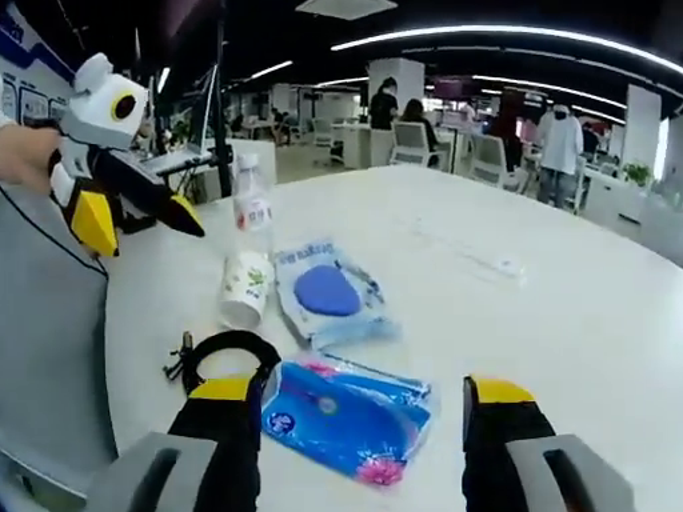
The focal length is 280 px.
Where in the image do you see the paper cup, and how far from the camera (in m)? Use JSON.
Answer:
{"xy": [244, 288], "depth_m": 0.302}

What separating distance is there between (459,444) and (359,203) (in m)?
0.613

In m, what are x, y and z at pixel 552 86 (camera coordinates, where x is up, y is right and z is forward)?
(3.157, 3.815, 3.341)

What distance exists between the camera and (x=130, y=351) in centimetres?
26.5

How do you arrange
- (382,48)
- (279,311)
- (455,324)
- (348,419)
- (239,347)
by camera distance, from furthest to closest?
(382,48) > (279,311) > (455,324) > (239,347) > (348,419)

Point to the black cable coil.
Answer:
[216, 355]

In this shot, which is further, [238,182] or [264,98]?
[264,98]

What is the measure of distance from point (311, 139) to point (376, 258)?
537.7 cm

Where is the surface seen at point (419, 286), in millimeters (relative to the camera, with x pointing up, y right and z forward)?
(-44, 113, 395)

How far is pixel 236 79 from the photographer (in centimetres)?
468.6

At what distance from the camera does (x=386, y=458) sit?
173 mm

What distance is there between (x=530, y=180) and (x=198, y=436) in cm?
317.4

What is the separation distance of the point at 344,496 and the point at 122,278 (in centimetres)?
50.1

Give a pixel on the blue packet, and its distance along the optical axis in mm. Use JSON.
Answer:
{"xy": [344, 418], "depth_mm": 206}

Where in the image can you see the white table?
(614, 318)

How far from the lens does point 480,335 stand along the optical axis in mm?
299

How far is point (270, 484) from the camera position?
0.159 meters

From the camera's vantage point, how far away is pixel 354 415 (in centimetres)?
20.4

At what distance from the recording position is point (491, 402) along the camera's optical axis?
0.074 metres

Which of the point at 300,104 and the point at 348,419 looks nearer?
the point at 348,419

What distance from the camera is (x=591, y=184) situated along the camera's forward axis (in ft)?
6.201
